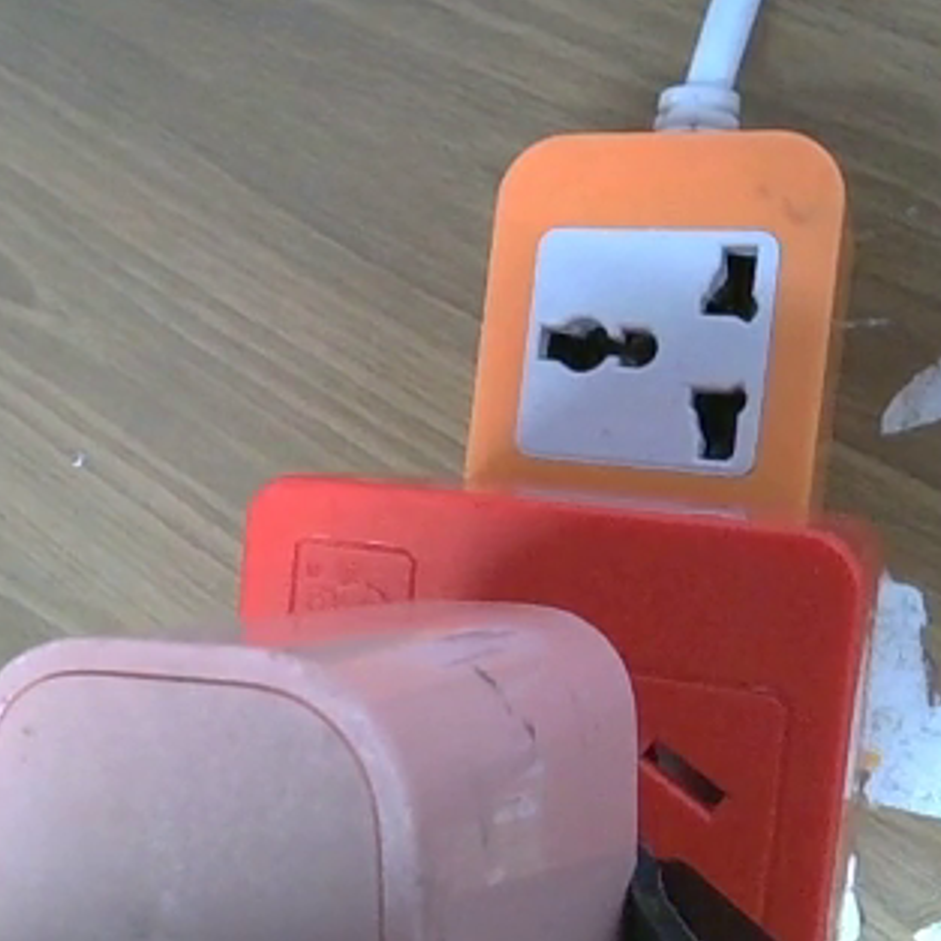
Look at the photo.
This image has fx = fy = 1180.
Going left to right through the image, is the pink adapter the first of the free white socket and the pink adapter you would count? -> Yes.
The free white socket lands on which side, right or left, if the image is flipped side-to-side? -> Left.
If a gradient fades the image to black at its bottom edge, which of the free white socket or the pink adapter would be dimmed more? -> The pink adapter.
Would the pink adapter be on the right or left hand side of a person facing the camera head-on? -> Right.
